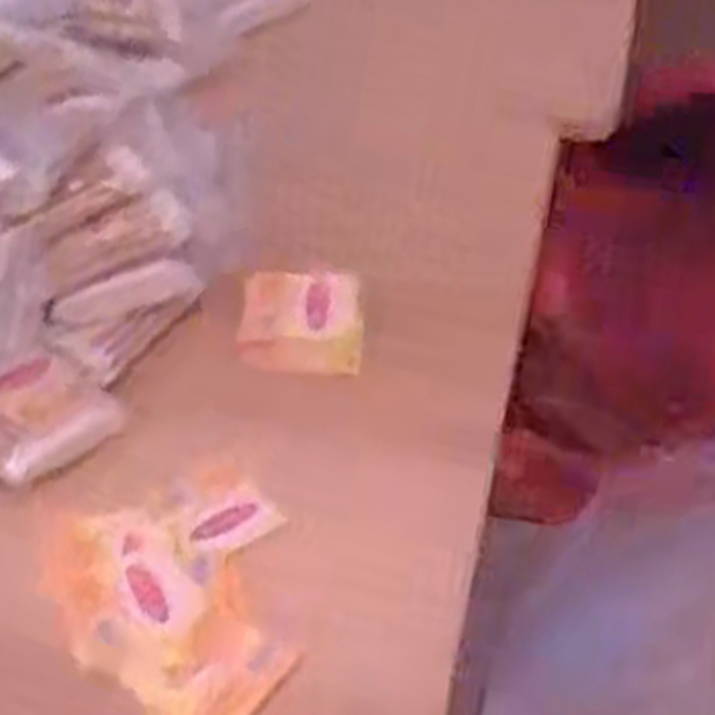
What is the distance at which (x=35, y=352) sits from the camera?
22.77 inches

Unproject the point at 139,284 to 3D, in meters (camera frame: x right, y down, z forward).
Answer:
(-0.089, -0.030, 0.615)

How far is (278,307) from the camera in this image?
2.040ft

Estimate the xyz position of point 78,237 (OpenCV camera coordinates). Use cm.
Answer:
(-11.4, -4.9, 60.6)

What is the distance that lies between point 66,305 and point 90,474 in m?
0.07

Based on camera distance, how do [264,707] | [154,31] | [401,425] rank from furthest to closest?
[154,31] > [401,425] > [264,707]

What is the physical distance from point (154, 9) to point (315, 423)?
263 millimetres

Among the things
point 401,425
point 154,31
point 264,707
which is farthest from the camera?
point 154,31

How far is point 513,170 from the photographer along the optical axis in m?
1.24

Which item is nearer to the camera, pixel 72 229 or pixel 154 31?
pixel 72 229

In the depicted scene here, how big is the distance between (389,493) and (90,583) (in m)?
0.12

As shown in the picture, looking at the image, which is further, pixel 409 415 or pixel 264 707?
pixel 409 415

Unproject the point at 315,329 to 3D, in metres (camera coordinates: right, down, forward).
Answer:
(-0.017, -0.011, 0.613)

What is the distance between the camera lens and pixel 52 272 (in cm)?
59.8

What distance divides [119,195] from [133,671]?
0.20m

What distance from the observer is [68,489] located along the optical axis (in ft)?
1.84

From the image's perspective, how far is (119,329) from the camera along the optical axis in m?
0.61

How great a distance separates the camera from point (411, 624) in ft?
1.76

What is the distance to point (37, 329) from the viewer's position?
58.8 centimetres

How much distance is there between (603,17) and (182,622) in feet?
2.41

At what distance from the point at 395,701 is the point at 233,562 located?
0.08m

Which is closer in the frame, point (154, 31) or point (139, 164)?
point (139, 164)

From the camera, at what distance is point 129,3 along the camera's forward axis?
2.462 feet
